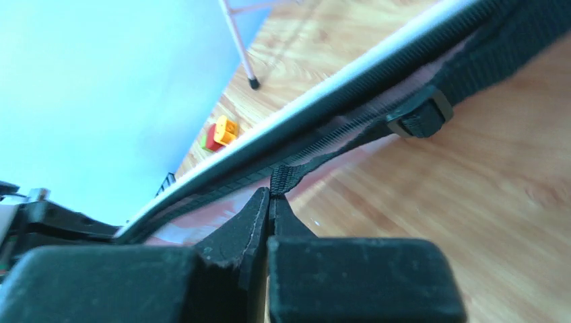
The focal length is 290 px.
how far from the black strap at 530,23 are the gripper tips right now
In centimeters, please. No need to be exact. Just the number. 12
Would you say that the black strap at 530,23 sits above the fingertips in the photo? yes
